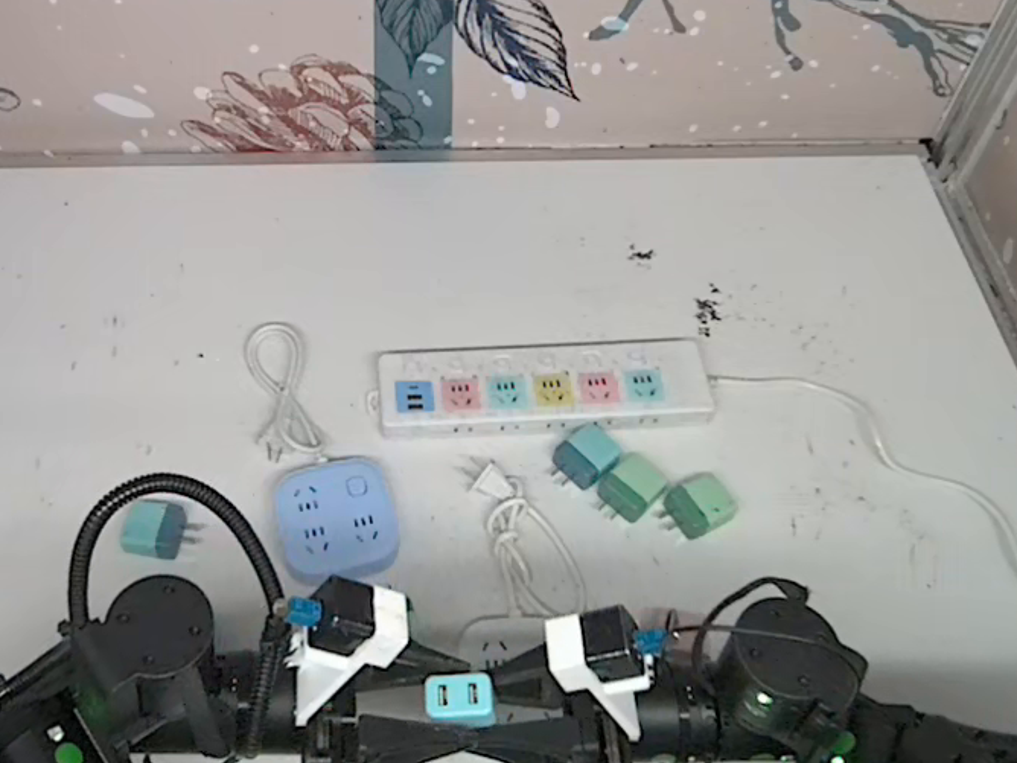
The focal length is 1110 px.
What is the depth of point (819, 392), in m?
1.036
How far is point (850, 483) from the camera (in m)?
0.978
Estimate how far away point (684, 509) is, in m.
0.938
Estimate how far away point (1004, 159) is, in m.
1.212
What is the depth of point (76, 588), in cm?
56.2
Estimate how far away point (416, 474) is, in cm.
98.3
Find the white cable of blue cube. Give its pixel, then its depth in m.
(276, 351), 1.065 m
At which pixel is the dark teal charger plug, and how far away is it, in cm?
(589, 451), 96.9 cm
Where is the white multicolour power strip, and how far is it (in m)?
(548, 389), 1.006 m
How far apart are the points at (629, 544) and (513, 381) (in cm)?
17.3
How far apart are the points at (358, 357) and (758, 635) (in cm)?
51.5
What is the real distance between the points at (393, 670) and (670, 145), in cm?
78.3
